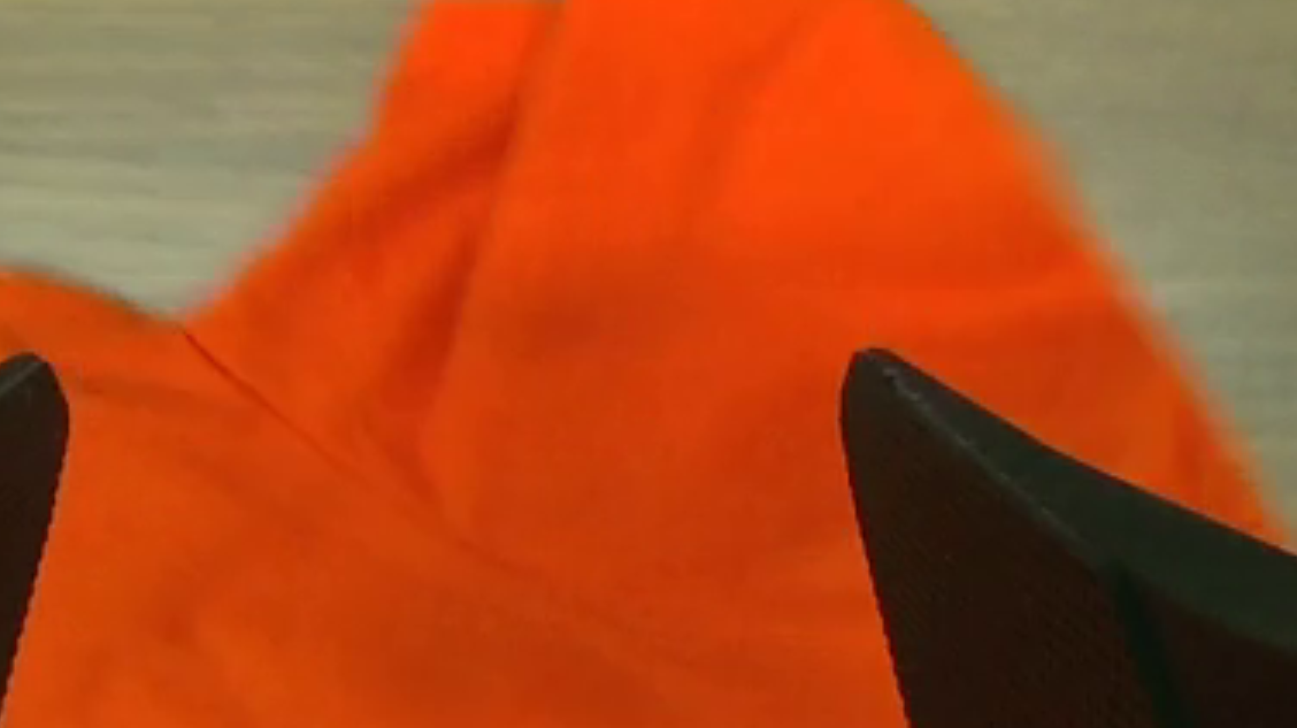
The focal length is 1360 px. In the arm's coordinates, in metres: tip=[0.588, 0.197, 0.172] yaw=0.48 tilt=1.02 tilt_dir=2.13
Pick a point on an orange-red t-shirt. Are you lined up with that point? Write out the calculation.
Orange-red t-shirt: pixel (457, 695)
Spot straight below the gripper: (553, 390)
Offset right in the image ≈ -0.021 m
Offset up in the image ≈ -0.059 m
Image right, in the arm's axes = (cos(yaw), sin(yaw)) = (cos(0.48), sin(0.48)) = (0.887, 0.462)
Image up, in the arm's axes = (-sin(yaw), cos(yaw)) = (-0.462, 0.887)
Move = offset right × image right + offset up × image up = -0.021 × (0.887, 0.462) + (-0.059) × (-0.462, 0.887) = (0.009, -0.062) m
Target = tip + move = (0.588, 0.197) + (0.009, -0.062) = (0.597, 0.135) m
Length of the move = √(0.009² + (-0.062)²) = 0.063 m
Lined up (within 0.02 m)? 0.063 ≥ 0.02, so no
